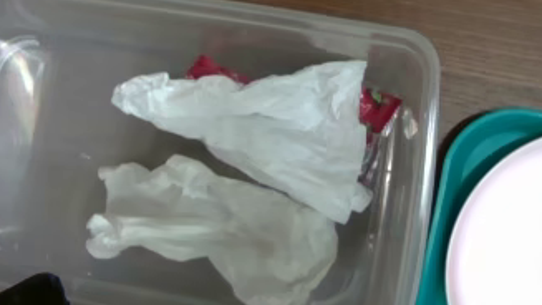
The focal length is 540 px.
[request] which is nearer, the surface at x=10, y=98 or the surface at x=539, y=47
Answer in a sentence.
[reply] In the depth comparison of the surface at x=10, y=98 and the surface at x=539, y=47, the closer one is the surface at x=539, y=47.
[request] What's the spatial distance between the surface at x=138, y=199 and the surface at x=143, y=96, in centimeters? Answer in a sentence.
[reply] Between the surface at x=138, y=199 and the surface at x=143, y=96, the distance is 6.4 cm.
[request] Distance from the surface at x=10, y=98 to the surface at x=73, y=27, in centimeters? Answer in a sentence.
[reply] The surface at x=10, y=98 lies at a distance from the surface at x=73, y=27 of about 7.7 cm.
[request] Is the surface at x=151, y=150 out past 27 cm from the camera? Answer yes or no.
[reply] yes
